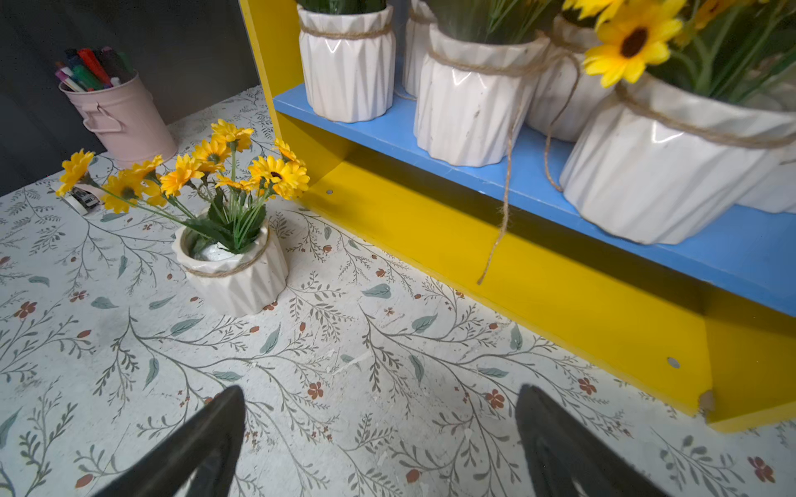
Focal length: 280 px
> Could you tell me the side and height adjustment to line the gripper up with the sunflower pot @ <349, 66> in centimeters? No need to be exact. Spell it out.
Three centimetres to the left / eleven centimetres up.
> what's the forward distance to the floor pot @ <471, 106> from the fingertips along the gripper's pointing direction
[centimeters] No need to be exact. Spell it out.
Sixteen centimetres.
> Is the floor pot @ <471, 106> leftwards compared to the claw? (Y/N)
N.
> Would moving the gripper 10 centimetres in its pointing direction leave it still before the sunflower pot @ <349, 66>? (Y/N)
Y.
